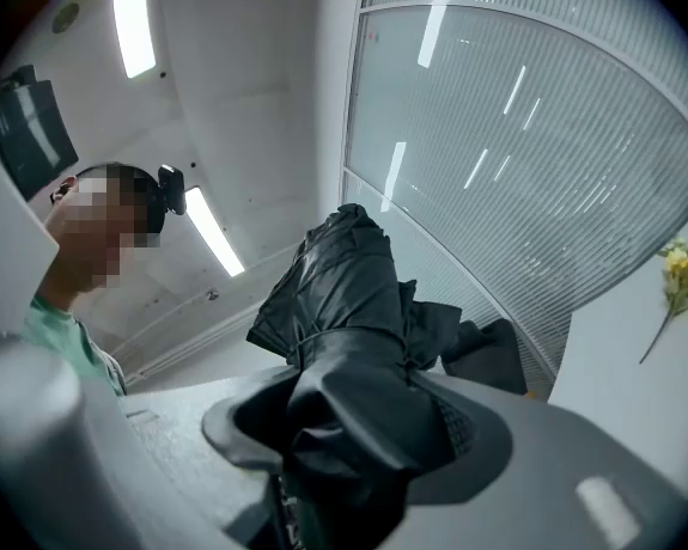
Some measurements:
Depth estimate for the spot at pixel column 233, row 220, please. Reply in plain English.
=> The range from the camera to the spot at pixel column 233, row 220 is 2.39 meters.
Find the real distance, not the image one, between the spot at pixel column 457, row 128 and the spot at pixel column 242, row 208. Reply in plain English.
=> The direct distance between the spot at pixel column 457, row 128 and the spot at pixel column 242, row 208 works out to 2.66 meters.
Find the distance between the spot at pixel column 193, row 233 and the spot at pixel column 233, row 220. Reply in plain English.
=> As the crow flies, the spot at pixel column 193, row 233 to the spot at pixel column 233, row 220 is 0.60 meters.
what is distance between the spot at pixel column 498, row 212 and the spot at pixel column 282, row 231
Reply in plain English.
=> Taking depth into account, the spot at pixel column 498, row 212 and the spot at pixel column 282, row 231 are 3.10 meters apart.
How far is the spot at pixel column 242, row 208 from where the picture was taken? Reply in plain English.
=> Seen from the camera, the spot at pixel column 242, row 208 lies at a depth of 2.35 meters.
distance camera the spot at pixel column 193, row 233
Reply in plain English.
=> In camera coordinates, the spot at pixel column 193, row 233 has a depth of 2.06 meters.
